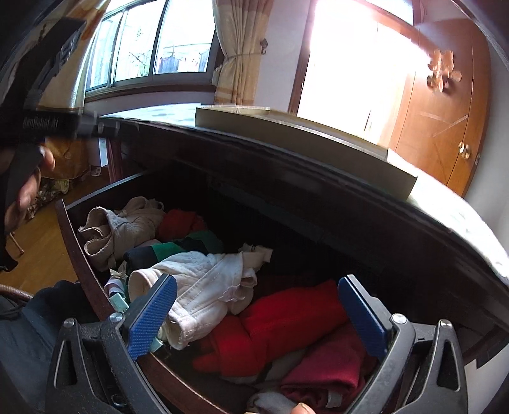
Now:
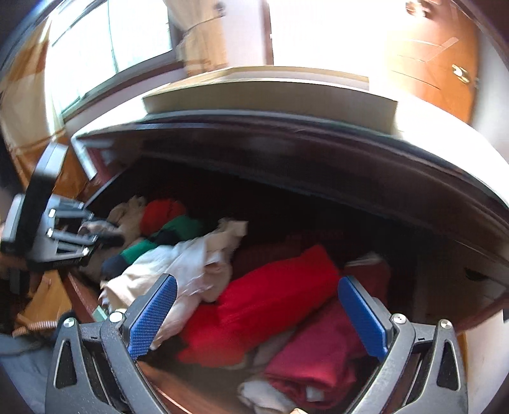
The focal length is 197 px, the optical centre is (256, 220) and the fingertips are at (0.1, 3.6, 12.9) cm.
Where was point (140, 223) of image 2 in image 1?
[158, 226]
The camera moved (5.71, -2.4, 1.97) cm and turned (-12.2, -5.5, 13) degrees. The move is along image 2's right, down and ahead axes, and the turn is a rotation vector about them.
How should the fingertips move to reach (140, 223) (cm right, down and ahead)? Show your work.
Same point in image 1: (158, 226)
Lens distortion: too large to triangulate
Depth by eye ~ 28.7 cm
Right of the camera ~ -19.3 cm
Down from the camera ~ 0.5 cm
From the fingertips = (right, down, depth) - fingertips = (-19.3, 0.5, 28.7) - (0.1, 3.6, 12.9) = (-19.4, -3.1, 15.8) cm
Would the fingertips close on that exact spot? no
